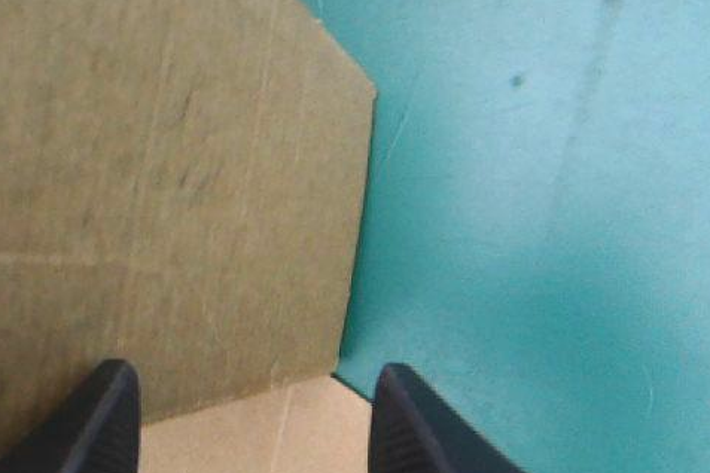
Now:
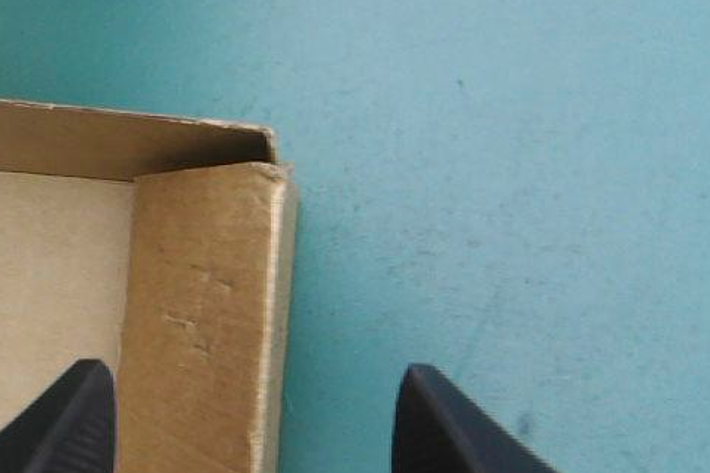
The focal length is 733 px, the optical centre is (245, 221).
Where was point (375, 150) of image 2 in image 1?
out of view
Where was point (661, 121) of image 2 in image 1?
out of view
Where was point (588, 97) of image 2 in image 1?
out of view
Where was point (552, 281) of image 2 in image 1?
out of view
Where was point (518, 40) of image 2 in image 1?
out of view
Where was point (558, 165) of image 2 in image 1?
out of view
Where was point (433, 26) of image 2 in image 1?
out of view
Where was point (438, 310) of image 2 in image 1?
out of view
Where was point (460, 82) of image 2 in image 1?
out of view
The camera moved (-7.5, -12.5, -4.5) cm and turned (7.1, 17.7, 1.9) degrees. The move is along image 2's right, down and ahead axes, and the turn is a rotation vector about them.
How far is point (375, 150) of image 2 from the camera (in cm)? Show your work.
In image 1: out of view, so can't triangulate
Depth by eye ≈ 31.9 cm
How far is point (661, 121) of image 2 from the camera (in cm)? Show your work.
In image 1: out of view, so can't triangulate
Depth by eye ≈ 30.6 cm
